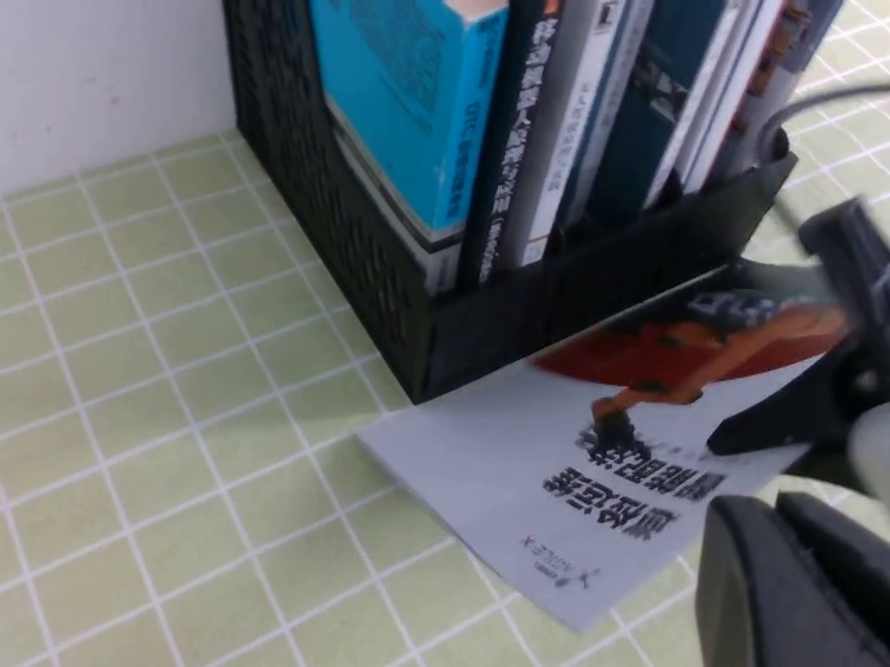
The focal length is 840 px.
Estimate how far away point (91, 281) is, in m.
0.52
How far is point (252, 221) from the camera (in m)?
0.56
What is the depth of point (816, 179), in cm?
63.2
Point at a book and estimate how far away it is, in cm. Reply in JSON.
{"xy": [533, 24], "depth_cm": 29.7}
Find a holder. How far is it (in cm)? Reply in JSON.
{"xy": [440, 343], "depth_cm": 43.8}
